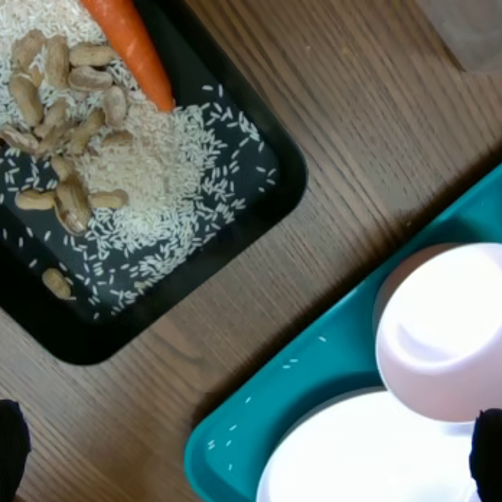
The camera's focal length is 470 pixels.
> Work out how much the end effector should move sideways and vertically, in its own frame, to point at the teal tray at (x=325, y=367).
0.053 m to the right; 0.144 m down.
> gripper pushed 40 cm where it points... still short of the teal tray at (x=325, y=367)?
No.
